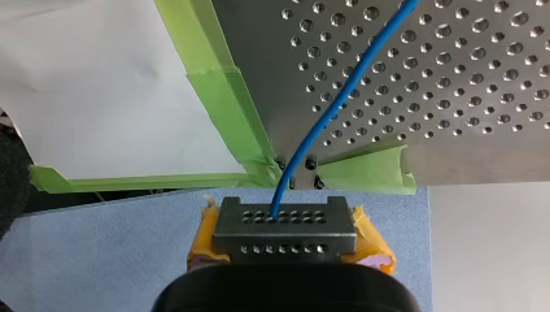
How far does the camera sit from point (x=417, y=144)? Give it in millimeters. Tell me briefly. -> The distance from the camera to point (x=417, y=144) is 323 millimeters.
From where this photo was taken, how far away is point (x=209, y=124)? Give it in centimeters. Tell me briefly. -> From the viewpoint of this photo, point (x=209, y=124) is 34.7 centimeters away.
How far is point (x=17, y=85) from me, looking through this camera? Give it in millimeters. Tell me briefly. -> The camera is separated from point (x=17, y=85) by 362 millimeters.
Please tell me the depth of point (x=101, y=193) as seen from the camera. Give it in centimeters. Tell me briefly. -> The z-distance from the camera to point (x=101, y=193) is 48.9 centimeters.
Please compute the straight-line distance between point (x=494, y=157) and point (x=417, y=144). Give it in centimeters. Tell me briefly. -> The segment joining point (x=494, y=157) and point (x=417, y=144) has a length of 6.3 centimeters.
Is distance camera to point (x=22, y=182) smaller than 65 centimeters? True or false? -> true
